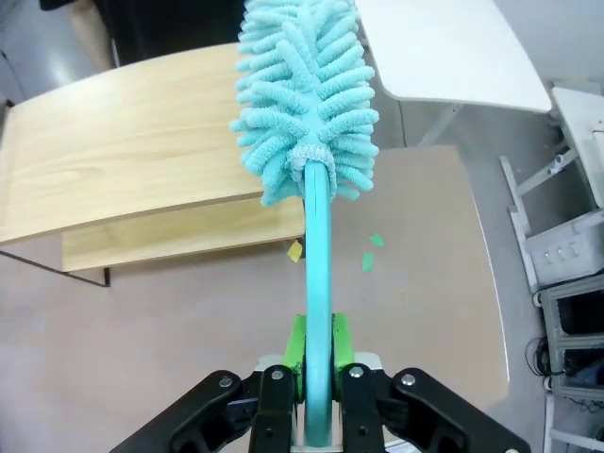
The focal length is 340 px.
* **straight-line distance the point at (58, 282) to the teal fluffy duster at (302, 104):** 71.8 cm
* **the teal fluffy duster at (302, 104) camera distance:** 12.9 cm
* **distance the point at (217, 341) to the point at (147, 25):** 60.5 cm
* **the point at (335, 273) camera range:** 64.1 cm
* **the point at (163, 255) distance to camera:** 47.0 cm
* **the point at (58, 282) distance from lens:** 59.8 cm
